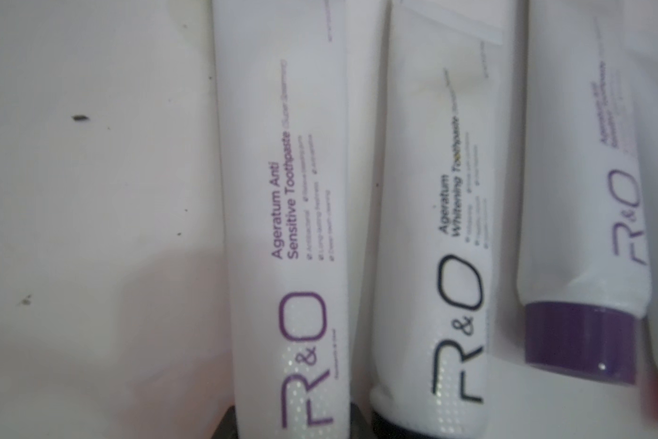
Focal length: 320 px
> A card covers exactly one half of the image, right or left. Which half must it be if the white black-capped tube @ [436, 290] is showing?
Left
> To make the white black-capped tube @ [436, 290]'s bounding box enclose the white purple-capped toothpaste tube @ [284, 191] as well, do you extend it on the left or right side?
Left
